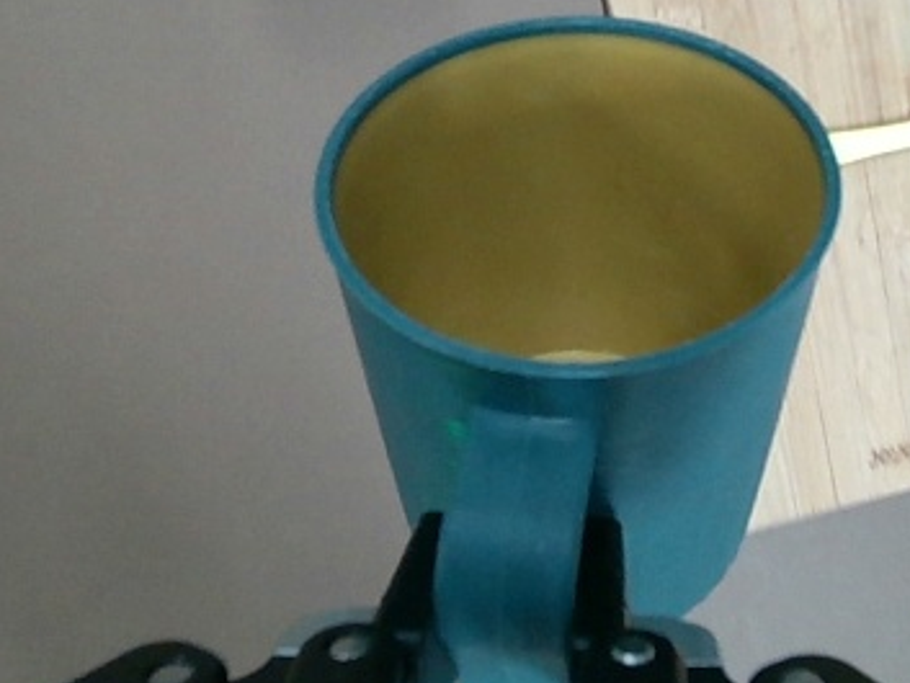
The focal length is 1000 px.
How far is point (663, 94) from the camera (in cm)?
17.3
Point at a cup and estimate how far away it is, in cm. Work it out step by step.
Pixel: (576, 210)
Edges: (526, 22), (695, 601)
Span in the image = sqrt((695 - 526)**2 + (601 - 22)**2) = 603 px
Physical span ~ 10.5 cm
Depth = focal length * physical span / span in the image = 1000 * 10.5 / 603 = 17.4 cm
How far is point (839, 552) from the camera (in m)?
0.558
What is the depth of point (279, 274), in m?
0.499
